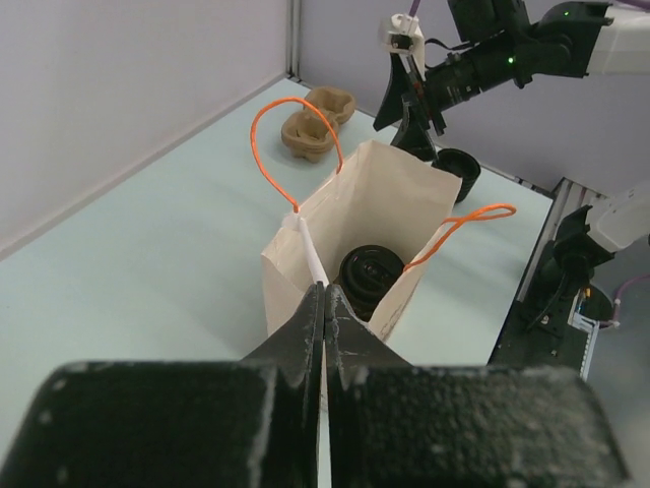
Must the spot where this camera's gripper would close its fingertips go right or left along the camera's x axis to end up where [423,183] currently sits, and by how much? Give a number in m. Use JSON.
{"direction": "right", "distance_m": 0.110}

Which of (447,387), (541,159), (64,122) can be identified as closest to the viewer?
(447,387)

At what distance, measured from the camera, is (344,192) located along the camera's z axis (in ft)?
1.537

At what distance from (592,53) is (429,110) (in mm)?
176

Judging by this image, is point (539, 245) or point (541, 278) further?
point (539, 245)

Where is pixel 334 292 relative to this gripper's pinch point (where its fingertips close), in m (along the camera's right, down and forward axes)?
(0.004, -0.002, -0.014)

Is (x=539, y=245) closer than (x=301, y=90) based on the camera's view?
Yes

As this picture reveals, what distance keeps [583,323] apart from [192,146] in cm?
78.6

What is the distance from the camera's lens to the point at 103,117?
2.198 ft

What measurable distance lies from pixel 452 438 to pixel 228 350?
1.840ft

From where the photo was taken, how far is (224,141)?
83.3cm

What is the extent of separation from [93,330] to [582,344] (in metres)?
0.729

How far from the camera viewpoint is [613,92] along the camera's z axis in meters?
0.722

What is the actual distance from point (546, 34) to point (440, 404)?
1.675ft

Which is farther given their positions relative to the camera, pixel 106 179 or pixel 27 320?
pixel 106 179

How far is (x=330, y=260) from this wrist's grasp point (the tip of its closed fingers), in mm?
383

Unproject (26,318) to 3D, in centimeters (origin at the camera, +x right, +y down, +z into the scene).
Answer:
(-42.5, 10.1, 55.3)

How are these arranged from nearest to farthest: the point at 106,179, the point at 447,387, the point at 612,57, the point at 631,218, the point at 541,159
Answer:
the point at 447,387 → the point at 612,57 → the point at 631,218 → the point at 106,179 → the point at 541,159

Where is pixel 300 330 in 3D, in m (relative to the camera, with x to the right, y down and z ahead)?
(-0.007, 0.021, 0.098)

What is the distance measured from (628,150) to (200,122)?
2.879 feet

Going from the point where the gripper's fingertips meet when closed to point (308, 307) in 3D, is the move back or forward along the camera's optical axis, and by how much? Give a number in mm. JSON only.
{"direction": "back", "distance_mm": 31}

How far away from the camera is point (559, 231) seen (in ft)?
2.009

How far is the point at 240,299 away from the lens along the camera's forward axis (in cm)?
60.6

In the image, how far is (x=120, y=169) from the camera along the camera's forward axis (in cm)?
74.7

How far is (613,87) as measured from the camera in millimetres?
719

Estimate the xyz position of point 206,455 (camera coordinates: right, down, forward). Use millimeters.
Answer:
(-9, 16, 30)

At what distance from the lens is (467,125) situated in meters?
0.910
